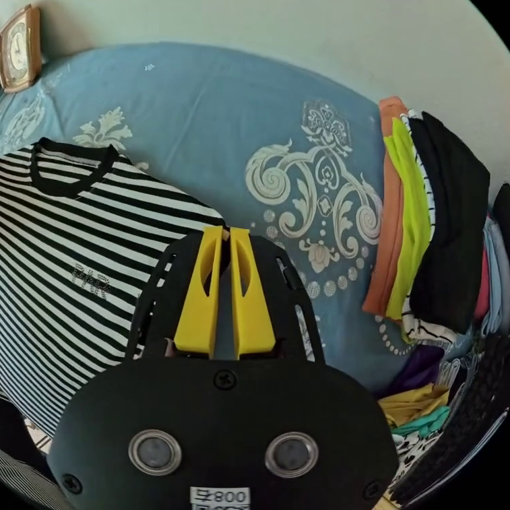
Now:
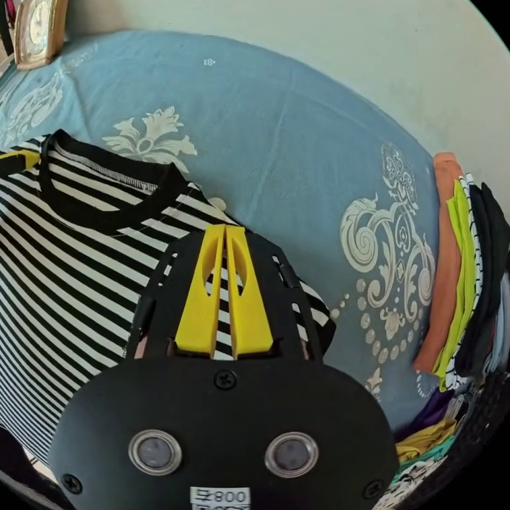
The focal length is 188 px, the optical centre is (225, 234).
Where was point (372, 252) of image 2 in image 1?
[282, 187]
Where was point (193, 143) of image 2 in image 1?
[130, 129]
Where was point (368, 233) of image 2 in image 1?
[277, 172]
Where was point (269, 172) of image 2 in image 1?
[182, 138]
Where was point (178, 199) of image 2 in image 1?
[113, 165]
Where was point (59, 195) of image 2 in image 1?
[44, 180]
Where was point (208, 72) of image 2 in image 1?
[147, 75]
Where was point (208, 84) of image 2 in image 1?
[146, 84]
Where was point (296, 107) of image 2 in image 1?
[215, 86]
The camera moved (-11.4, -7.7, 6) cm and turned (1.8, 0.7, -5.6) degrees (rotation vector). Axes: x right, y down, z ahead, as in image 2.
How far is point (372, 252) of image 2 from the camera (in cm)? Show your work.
Same point in image 1: (282, 187)
Lens distortion: too large to triangulate
Depth ≈ 21.4 cm
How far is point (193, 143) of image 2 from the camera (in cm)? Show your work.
Same point in image 1: (130, 129)
Lens distortion: too large to triangulate
Depth ≈ 22.8 cm
